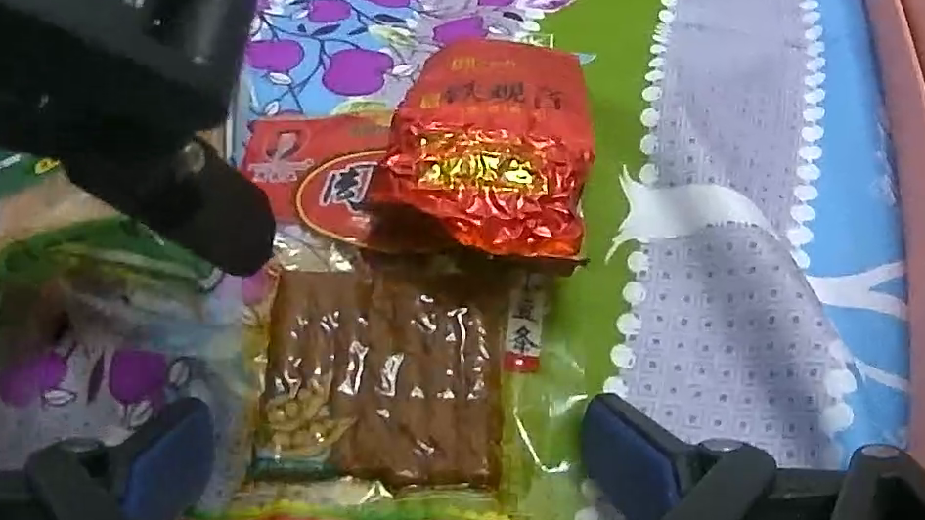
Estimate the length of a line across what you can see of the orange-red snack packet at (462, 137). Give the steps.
Actual span ≈ 5.2 cm
Endpoints: (392, 120), (590, 168)
Span in the image = √((590 − 392)² + (168 − 120)²) = 204 px
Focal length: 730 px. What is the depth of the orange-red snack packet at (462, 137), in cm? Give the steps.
Depth = focal length × actual span ÷ span in the image = 730 × 5.2 ÷ 204 = 18.6 cm
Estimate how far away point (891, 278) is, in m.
0.169
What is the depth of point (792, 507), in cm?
7.9
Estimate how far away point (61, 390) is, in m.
0.164
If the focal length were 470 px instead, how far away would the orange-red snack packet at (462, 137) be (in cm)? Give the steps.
Depth = focal length × actual span ÷ span in the image = 470 × 5.2 ÷ 204 = 12.0 cm
